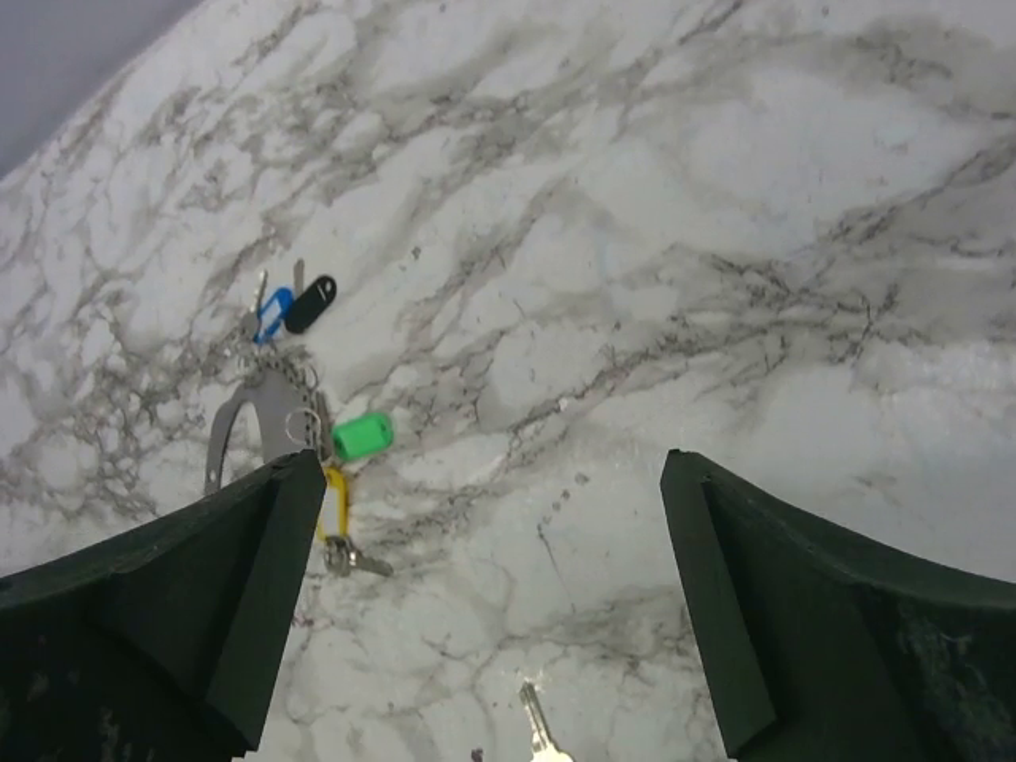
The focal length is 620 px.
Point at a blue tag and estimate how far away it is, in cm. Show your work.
Position in the image: (273, 310)
Endpoints: (257, 344), (286, 287)
Span in the image = √((286 − 257)² + (344 − 287)²) = 64 px
True span ≈ 4.6 cm
Depth = focal length × true span / span in the image = 620 × 4.6 / 64 = 44.6 cm
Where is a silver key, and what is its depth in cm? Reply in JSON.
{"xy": [542, 731], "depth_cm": 29.9}
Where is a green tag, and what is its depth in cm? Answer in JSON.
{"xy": [361, 437], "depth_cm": 37.0}
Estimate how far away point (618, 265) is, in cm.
30.0
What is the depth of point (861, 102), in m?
0.25
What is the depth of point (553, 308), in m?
0.32
